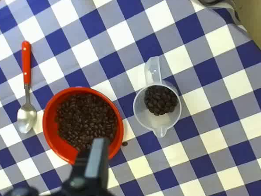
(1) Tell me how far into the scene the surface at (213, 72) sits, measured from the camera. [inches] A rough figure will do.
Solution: 24 inches
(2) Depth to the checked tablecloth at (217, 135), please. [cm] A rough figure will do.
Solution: 62 centimeters
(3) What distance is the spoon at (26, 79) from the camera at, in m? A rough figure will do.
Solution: 0.67 meters
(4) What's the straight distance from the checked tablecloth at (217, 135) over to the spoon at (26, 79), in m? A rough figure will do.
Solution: 0.40 meters
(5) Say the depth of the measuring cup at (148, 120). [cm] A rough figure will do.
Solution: 61 centimeters
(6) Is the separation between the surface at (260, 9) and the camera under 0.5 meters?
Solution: no
